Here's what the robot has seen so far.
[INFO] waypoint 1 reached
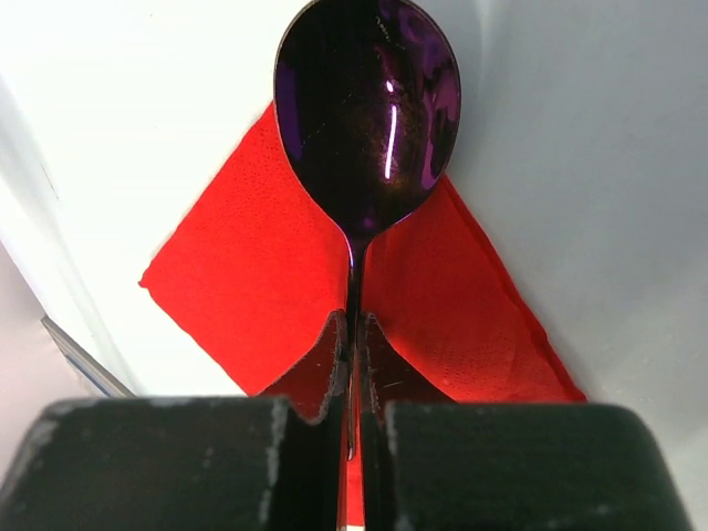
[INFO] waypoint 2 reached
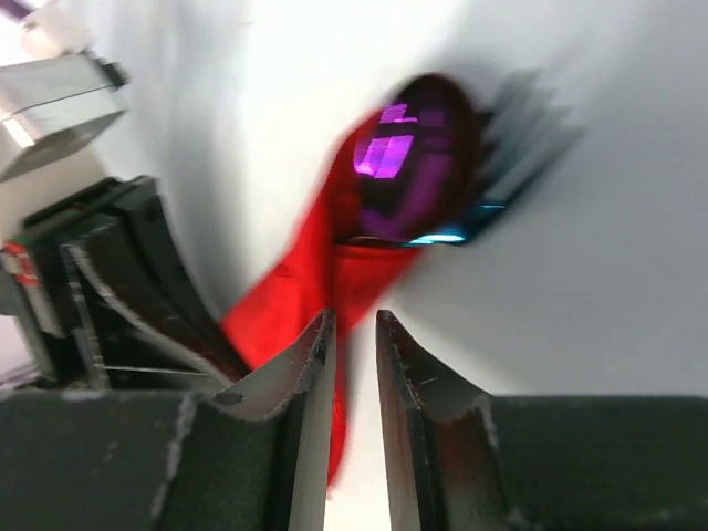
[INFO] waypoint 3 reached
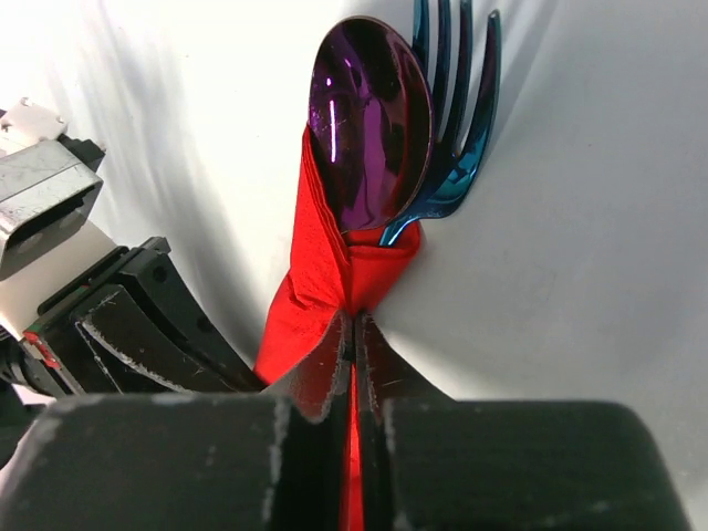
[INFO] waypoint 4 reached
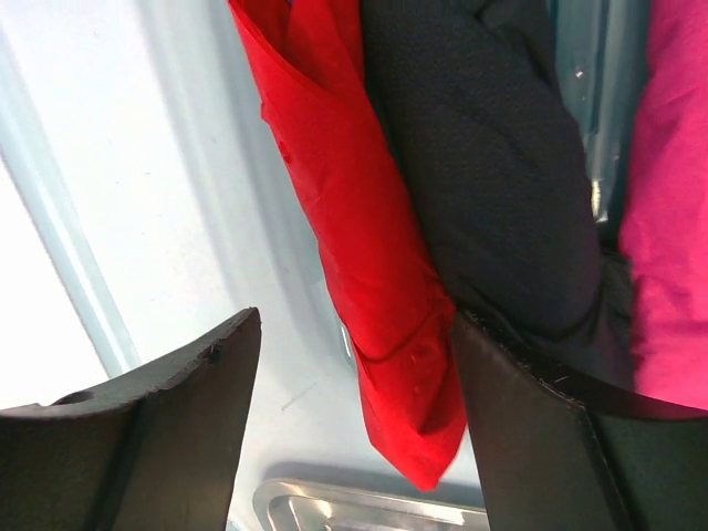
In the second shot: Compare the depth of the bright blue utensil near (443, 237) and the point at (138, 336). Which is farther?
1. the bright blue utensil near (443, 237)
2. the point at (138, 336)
2.
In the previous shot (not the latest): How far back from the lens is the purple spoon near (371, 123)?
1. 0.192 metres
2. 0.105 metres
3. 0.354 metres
2.
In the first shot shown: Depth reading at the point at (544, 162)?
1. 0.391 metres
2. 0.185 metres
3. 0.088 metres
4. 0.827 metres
3.
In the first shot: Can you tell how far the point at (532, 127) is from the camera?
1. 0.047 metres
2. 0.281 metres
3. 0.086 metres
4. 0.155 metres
3.
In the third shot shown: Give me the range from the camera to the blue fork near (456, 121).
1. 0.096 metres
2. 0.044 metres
1.
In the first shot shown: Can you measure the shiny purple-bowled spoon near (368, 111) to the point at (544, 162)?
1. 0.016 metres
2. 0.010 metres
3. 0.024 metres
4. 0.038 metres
4.
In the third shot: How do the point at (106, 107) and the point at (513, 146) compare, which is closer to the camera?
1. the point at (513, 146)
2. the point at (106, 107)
1.
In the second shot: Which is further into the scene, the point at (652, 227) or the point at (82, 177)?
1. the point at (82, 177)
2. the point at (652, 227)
1.
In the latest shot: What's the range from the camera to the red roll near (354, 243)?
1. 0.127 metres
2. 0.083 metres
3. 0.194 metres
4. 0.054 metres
1.
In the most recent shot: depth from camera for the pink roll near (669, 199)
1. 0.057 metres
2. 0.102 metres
2.
